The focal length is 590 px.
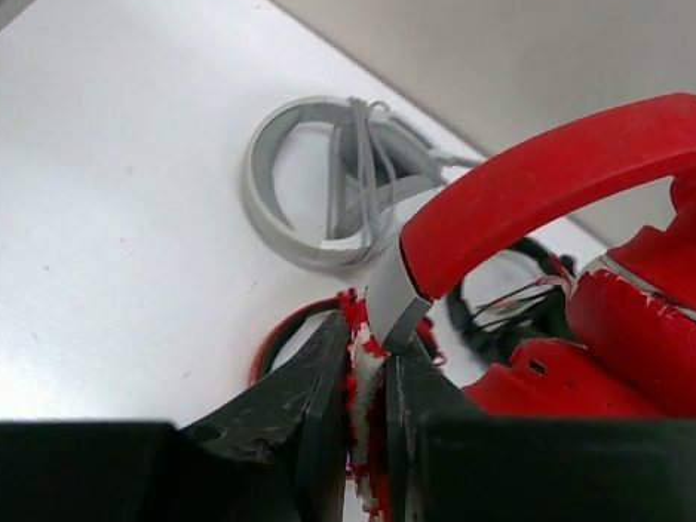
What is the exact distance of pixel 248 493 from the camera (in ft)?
0.170

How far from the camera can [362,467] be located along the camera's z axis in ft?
0.405

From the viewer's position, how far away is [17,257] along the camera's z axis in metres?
0.481

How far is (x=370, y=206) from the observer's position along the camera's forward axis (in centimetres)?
54.7

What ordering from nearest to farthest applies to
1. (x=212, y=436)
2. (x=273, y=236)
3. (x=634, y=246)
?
(x=212, y=436) < (x=634, y=246) < (x=273, y=236)

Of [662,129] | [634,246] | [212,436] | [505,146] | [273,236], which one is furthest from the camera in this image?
[505,146]

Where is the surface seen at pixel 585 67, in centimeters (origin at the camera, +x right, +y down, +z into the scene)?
(25.0, -20.4, 59.4)

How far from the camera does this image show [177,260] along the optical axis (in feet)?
1.755

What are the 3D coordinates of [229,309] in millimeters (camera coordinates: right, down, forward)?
(-107, 44, 540)

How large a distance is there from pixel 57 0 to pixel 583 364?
608 mm

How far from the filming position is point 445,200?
0.375ft

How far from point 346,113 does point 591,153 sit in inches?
20.16

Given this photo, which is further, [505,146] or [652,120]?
[505,146]

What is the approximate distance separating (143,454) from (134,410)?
48.0cm

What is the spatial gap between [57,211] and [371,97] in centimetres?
37.0

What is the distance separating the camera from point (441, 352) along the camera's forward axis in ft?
2.043

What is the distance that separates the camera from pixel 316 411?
3.52 inches

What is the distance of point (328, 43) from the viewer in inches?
27.65

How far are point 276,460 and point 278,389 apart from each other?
0.111 feet

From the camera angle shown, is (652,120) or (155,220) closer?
(652,120)

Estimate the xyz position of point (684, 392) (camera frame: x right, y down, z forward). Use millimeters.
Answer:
(73, 29, 121)

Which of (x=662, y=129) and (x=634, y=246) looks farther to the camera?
(x=634, y=246)

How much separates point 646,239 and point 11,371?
0.463 m
